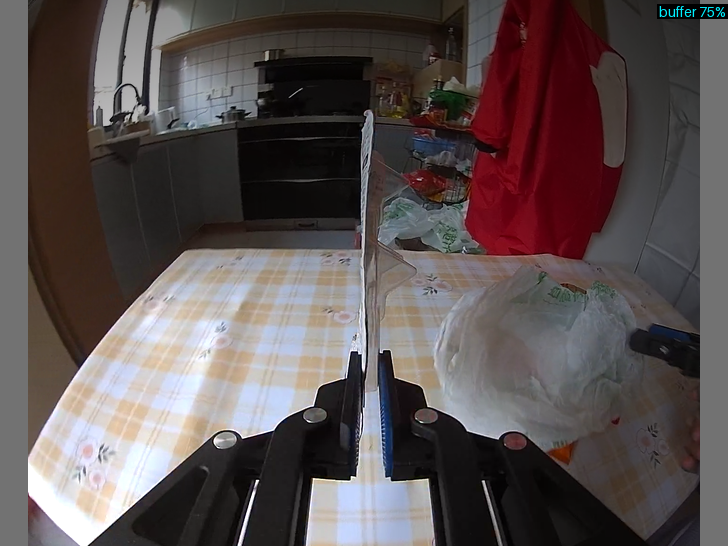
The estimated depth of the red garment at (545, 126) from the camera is 45.6 cm.
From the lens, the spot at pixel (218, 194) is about 181.7 cm away.
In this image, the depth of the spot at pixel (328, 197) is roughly 193.4 cm.
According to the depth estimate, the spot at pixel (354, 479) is 19.6 cm from the camera.
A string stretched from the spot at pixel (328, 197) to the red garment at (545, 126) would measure 161.3 cm.
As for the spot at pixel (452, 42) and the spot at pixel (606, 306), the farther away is the spot at pixel (452, 42).
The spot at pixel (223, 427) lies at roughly 22.7 cm from the camera.
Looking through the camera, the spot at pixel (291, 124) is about 166.1 cm away.
